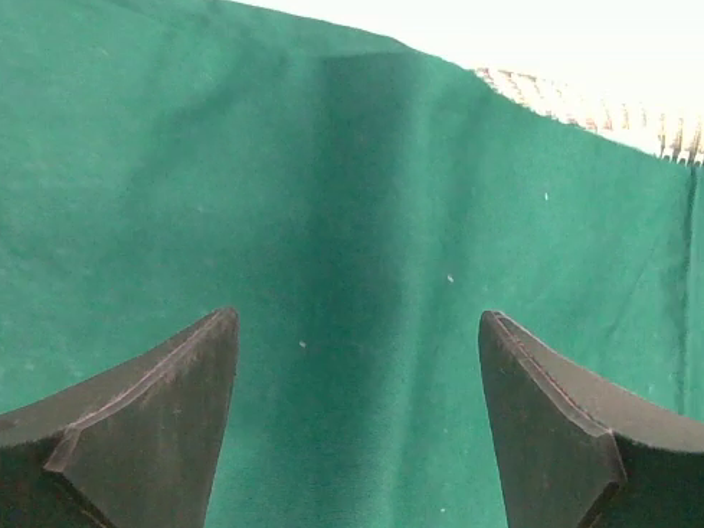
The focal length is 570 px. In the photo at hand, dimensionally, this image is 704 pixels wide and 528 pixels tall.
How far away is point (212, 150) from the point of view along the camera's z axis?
0.724ft

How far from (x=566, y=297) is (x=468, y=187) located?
0.250ft

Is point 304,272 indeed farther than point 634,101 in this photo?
No

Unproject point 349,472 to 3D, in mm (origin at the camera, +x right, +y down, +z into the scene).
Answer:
(-1, 93, 254)

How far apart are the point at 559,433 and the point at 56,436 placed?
6.8 centimetres

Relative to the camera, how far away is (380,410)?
0.254 m

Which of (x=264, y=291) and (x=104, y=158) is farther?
(x=264, y=291)

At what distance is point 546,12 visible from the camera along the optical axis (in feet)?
0.810

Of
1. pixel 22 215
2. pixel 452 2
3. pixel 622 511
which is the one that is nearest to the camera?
pixel 622 511

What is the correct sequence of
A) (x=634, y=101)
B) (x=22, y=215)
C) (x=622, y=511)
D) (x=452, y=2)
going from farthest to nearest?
1. (x=634, y=101)
2. (x=452, y=2)
3. (x=22, y=215)
4. (x=622, y=511)

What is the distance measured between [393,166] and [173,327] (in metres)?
0.111

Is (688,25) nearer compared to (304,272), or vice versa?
(304,272)

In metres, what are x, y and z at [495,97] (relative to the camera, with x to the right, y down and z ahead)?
(0.064, -0.075, 0.247)

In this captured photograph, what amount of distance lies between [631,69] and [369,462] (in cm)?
22.3

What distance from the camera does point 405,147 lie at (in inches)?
9.42

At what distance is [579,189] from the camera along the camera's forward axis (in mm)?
264

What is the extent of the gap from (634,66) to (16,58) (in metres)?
0.263

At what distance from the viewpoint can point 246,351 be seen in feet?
0.769

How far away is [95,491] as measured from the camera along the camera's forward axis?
0.257ft

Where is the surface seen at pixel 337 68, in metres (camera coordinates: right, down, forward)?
(-0.006, -0.079, 0.226)

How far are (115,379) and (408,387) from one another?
0.174 metres

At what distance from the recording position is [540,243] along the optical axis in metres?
0.263

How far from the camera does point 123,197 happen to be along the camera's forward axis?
0.216 meters
